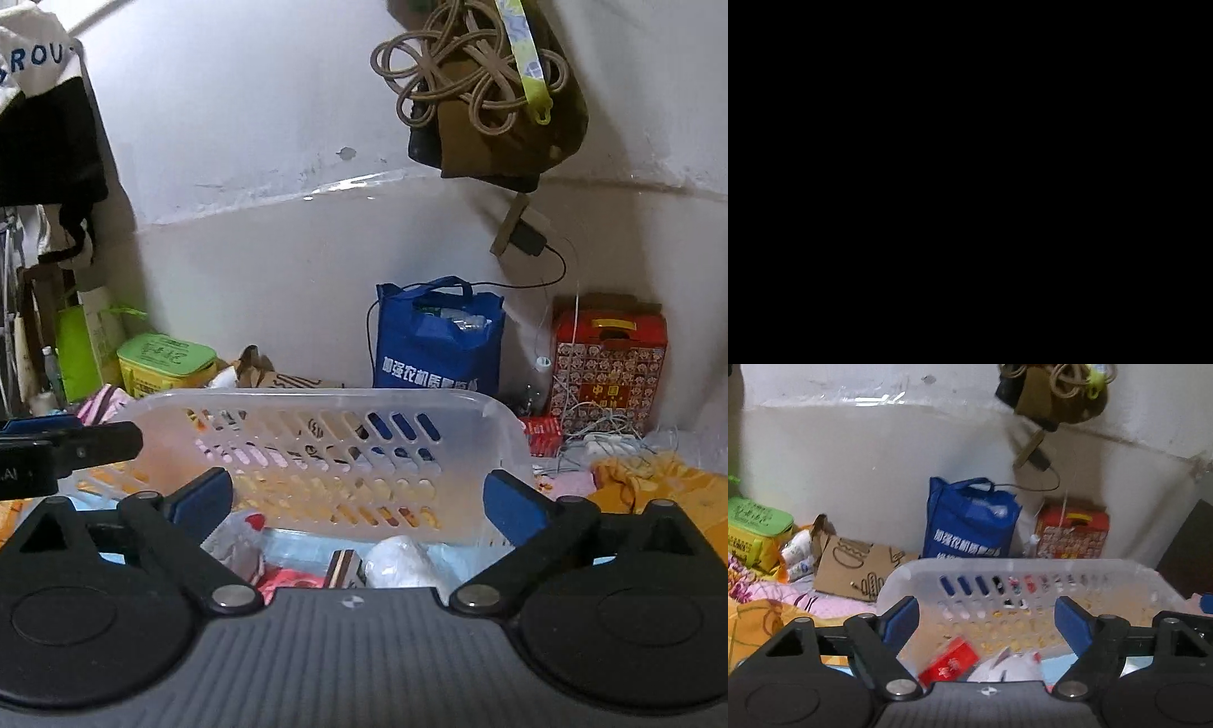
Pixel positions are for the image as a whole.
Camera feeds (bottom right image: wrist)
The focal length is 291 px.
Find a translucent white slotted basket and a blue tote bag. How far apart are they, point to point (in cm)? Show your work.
Translucent white slotted basket: at (1025, 565), depth ~ 27.7 cm
Blue tote bag: at (971, 521), depth ~ 77.9 cm
Offset across the image ~ 10.5 cm
Depth offset = 77.9 - 27.7 = 50.2 cm
Total distance = sqrt(offset across the image**2 + depth offset**2) = sqrt(10.5**2 + 50.2**2) = 51.3 cm
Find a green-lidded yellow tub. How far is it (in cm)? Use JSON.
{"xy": [753, 528], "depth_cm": 65.7}
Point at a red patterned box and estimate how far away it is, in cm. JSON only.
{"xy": [1072, 532], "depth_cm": 97.3}
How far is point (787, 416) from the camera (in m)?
0.670
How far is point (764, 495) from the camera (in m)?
0.755
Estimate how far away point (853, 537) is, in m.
0.896
